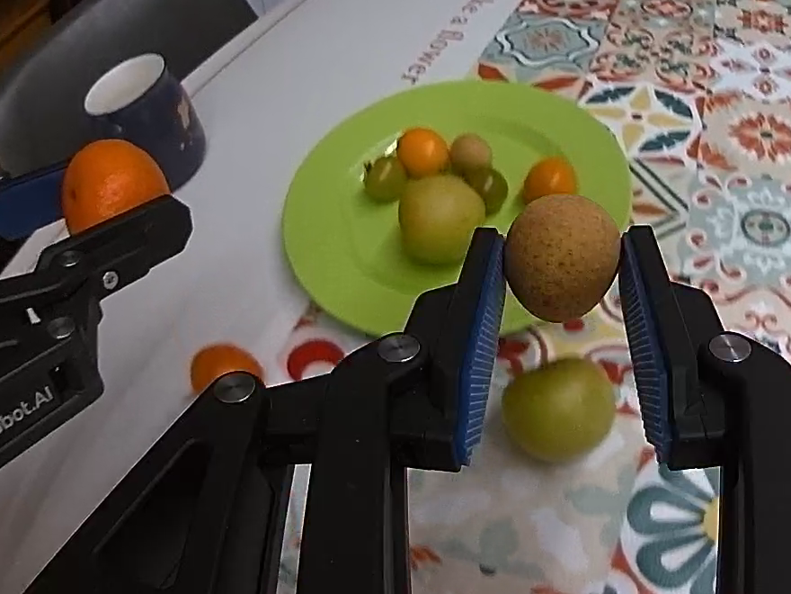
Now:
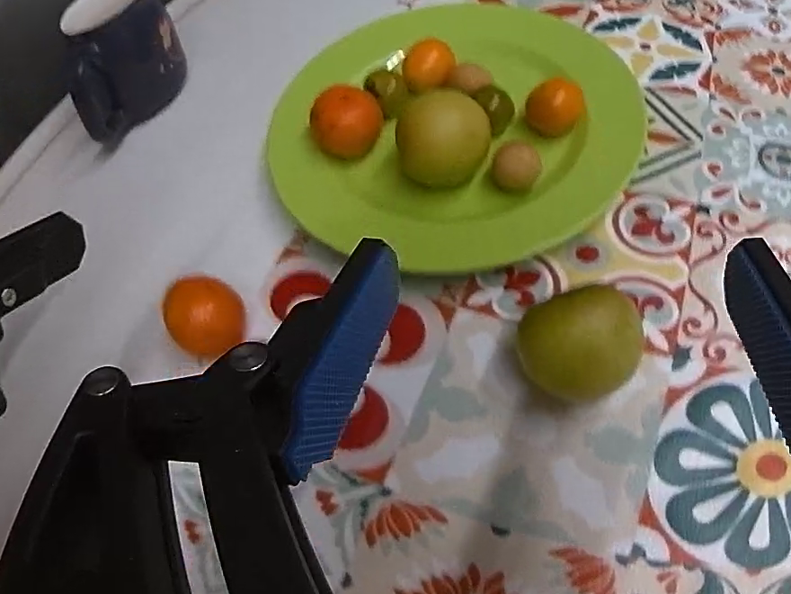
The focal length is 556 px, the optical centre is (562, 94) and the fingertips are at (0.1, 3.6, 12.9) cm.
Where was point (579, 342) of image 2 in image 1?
[555, 406]
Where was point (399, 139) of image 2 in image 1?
[401, 220]
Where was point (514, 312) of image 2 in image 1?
[503, 379]
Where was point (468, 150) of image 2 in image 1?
[462, 232]
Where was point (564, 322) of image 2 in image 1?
[542, 388]
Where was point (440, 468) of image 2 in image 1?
[435, 516]
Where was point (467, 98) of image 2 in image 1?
[461, 182]
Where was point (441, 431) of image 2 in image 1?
[436, 484]
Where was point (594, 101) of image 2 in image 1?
[583, 177]
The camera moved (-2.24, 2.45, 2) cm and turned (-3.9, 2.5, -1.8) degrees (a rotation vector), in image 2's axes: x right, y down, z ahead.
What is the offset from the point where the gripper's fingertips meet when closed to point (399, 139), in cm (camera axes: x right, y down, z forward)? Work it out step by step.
In image 1: (401, 220)
Lens distortion: too large to triangulate
Estimated depth ~ 27.1 cm
Right of the camera ~ -8.2 cm
Down from the camera ~ 2.3 cm
From the fingertips = (right, down, depth) - fingertips = (-8.2, 2.3, 27.1) - (0.1, 3.6, 12.9) = (-8.3, -1.3, 14.2) cm
Between the fingers? no
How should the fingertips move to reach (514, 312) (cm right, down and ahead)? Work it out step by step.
In image 1: (503, 379)
Lens distortion: too large to triangulate
Estimated depth ~ 23.9 cm
Right of the camera ~ -2.2 cm
Down from the camera ~ 9.9 cm
From the fingertips = (right, down, depth) - fingertips = (-2.2, 9.9, 23.9) - (0.1, 3.6, 12.9) = (-2.3, 6.3, 11.0) cm
Between the fingers? no
